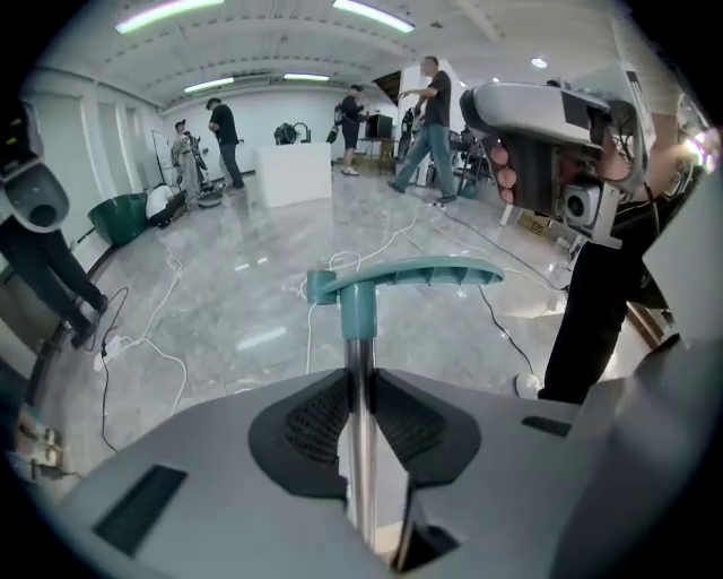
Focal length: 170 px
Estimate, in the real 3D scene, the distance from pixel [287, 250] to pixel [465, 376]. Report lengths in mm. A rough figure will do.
1046 millimetres.
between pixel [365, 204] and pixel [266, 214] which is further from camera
Pixel [365, 204].
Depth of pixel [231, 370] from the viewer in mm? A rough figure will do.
444 millimetres.
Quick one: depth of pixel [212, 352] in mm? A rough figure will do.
475 millimetres.
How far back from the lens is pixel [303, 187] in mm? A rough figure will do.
1565 millimetres.
